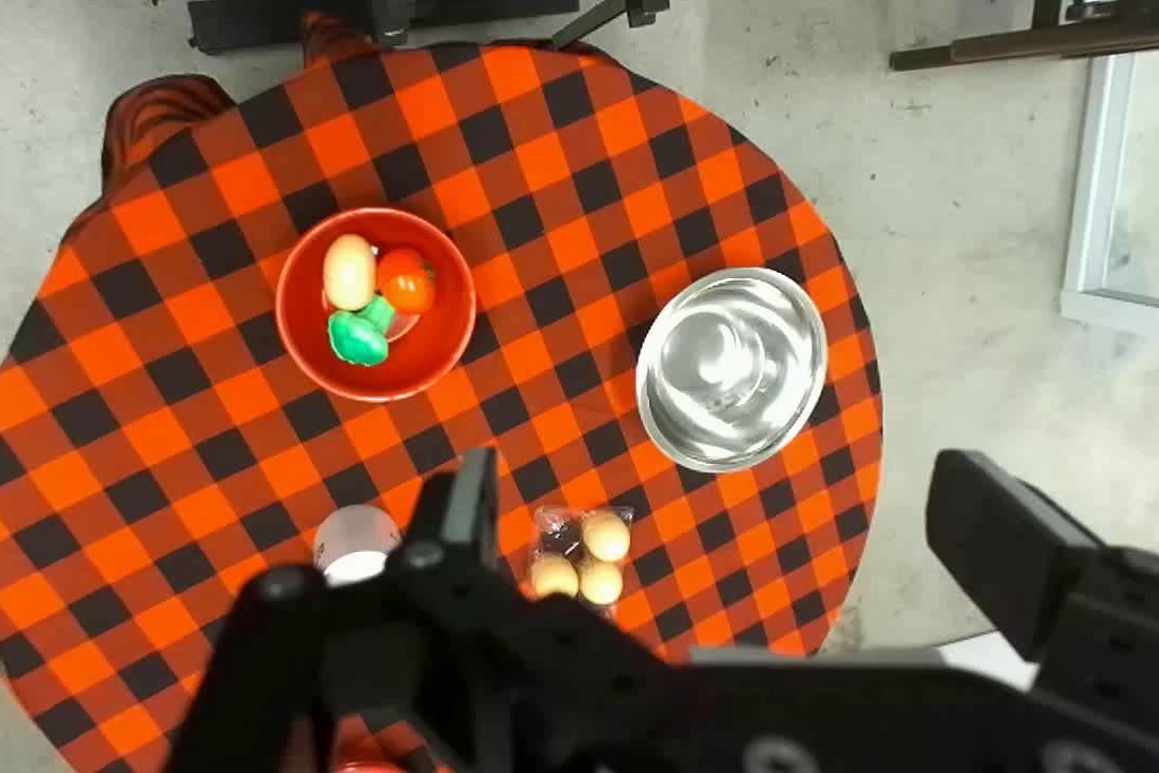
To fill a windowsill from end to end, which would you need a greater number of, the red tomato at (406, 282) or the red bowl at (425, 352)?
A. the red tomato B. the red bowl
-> A. the red tomato
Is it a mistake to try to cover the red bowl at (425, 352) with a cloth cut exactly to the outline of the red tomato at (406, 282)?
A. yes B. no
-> A. yes
